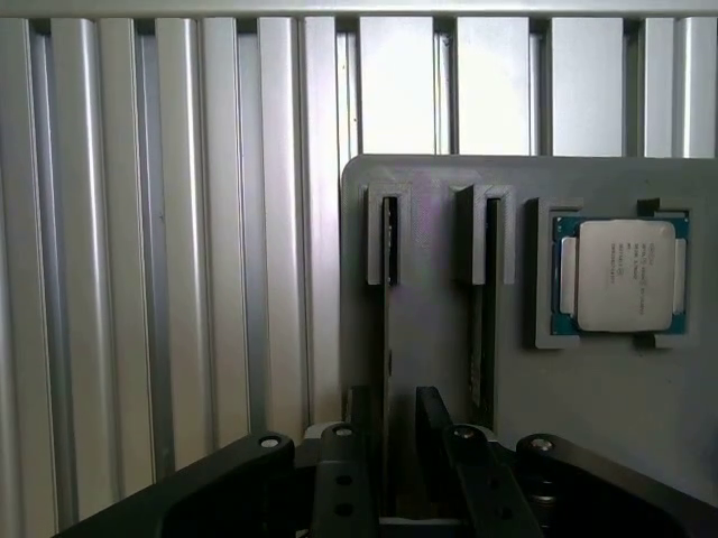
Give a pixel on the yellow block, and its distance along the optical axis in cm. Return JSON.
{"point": null, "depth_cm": null}
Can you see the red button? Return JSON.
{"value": false}
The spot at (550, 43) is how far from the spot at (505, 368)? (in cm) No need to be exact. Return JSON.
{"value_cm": 14}
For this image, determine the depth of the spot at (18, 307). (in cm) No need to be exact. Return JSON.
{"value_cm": 18}
